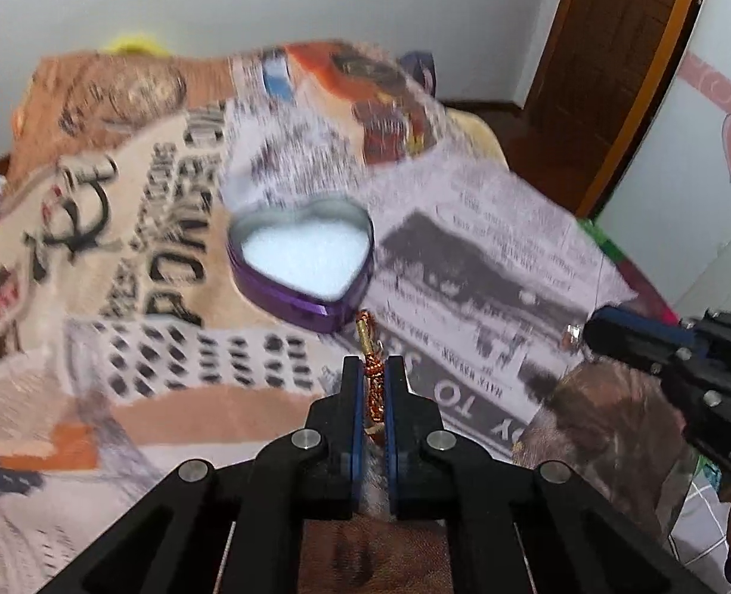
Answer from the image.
- Can you see a wooden door?
- yes
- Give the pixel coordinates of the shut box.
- not in frame
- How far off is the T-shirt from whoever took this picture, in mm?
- no T-shirt in this image
